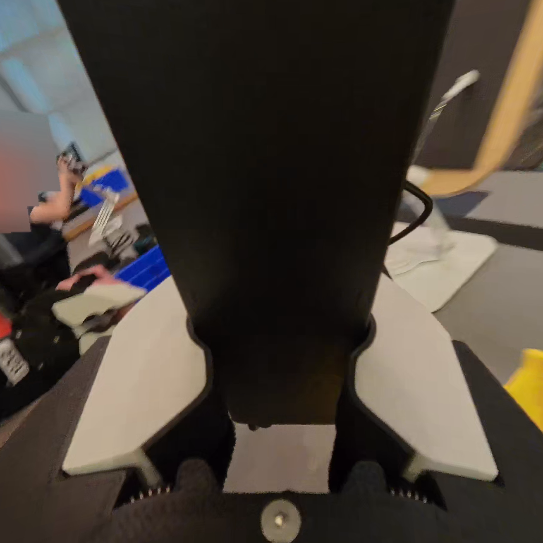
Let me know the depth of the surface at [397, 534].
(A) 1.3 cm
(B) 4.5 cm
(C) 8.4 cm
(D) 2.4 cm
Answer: (B) 4.5 cm
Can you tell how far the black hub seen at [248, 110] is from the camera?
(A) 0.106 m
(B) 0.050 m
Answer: (B) 0.050 m
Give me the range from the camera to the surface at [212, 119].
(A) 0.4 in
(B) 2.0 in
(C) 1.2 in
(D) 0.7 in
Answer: (B) 2.0 in
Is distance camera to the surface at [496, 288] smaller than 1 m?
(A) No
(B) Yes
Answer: (B) Yes
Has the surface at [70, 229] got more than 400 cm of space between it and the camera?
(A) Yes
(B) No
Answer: (B) No
